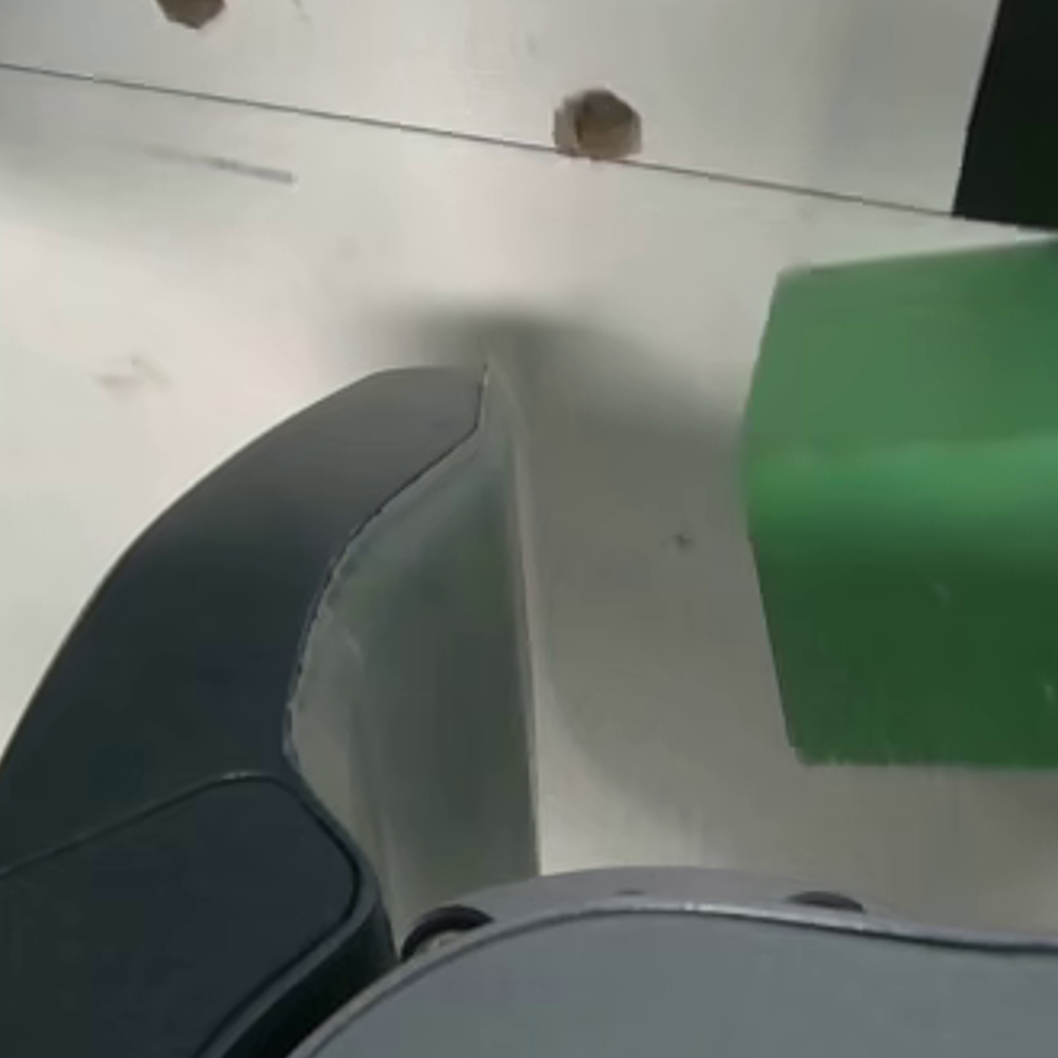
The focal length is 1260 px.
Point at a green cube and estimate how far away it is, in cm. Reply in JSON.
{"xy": [976, 428], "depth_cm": 11.0}
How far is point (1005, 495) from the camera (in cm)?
10.9
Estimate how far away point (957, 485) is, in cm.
11.0
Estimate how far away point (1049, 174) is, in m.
0.131
